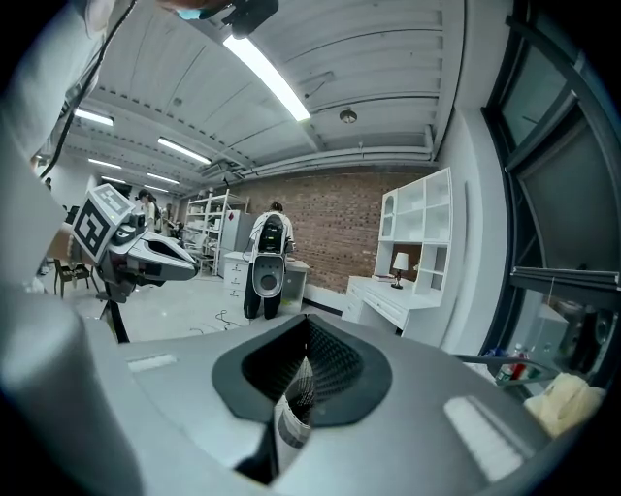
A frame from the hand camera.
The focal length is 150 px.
From the camera's point of view, is point x=334, y=279 more than 1 meter away? -> Yes
From where the camera stands, is point x=433, y=244 or point x=186, y=288 closer? -> Point x=433, y=244
what is distance between point x=384, y=139 and point x=173, y=184
No need to be exact. -> About 7.2 meters
Q: distance between point x=375, y=243 and point x=334, y=279? No need to be exact. -> About 0.9 meters
Which lies at the greater depth: point x=173, y=184 or point x=384, y=139? -> Point x=173, y=184
depth of point x=375, y=243
No need to be exact. -> About 2.0 meters
